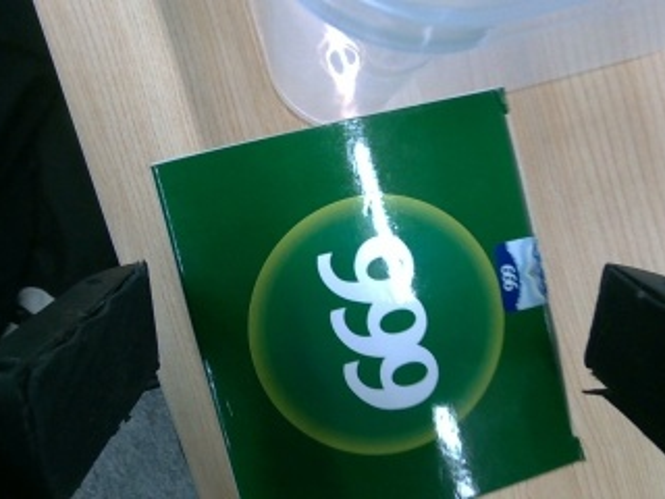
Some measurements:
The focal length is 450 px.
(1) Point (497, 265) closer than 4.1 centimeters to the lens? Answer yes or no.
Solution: no
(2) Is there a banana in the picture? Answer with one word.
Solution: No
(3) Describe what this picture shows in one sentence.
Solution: A shiny green box marked 999 lies on a light wooden surface beside a clear plastic container, with dark gripper fingers at the left and right edges.
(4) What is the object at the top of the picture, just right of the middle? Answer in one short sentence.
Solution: It is a clear plastic container.
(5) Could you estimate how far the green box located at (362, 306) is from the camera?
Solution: I'd say 9.4 centimeters.
